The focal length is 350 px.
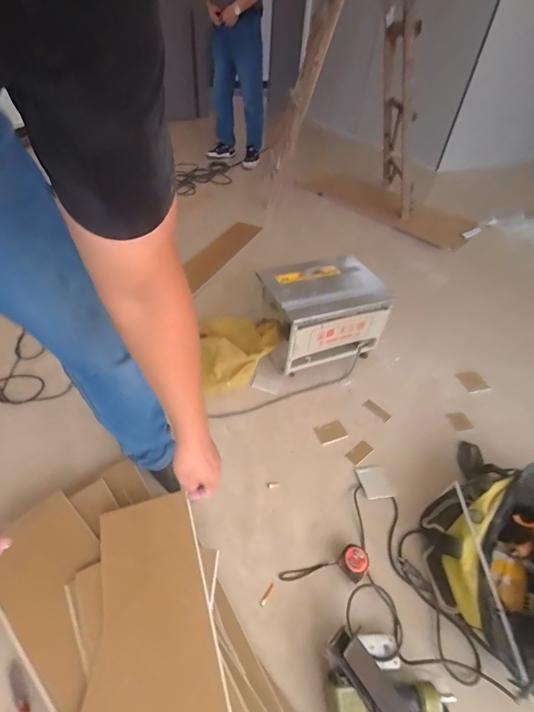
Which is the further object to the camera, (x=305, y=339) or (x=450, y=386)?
(x=450, y=386)

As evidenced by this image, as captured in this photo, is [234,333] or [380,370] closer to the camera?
[234,333]

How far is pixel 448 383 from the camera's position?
1.339 meters

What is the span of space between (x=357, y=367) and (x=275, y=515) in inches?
27.49

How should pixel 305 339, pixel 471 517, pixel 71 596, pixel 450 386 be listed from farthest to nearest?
pixel 450 386 > pixel 305 339 > pixel 471 517 > pixel 71 596

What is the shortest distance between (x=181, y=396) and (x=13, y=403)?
0.956 m

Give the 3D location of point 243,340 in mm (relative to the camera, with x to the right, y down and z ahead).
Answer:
(-82, -52, 1193)

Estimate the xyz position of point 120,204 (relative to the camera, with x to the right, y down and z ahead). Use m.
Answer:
(-0.112, -0.116, 0.265)

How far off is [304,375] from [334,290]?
0.322 meters

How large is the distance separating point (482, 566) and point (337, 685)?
38.1 cm

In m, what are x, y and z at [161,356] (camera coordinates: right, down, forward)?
(-0.128, 0.001, 0.421)

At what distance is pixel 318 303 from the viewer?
3.705 ft

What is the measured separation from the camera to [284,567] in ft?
2.679

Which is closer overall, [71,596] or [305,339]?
[71,596]

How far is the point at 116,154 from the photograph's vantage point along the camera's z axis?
23.5 cm

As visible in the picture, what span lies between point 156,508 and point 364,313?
0.849m

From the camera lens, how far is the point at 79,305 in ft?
1.815

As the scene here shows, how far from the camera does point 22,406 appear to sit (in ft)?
3.628

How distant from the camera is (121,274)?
31.7cm

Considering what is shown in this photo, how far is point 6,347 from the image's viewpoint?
1242mm

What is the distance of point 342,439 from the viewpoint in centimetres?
109.4

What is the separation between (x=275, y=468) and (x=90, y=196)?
874 mm

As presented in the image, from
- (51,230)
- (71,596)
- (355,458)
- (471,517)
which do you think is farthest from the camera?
(355,458)
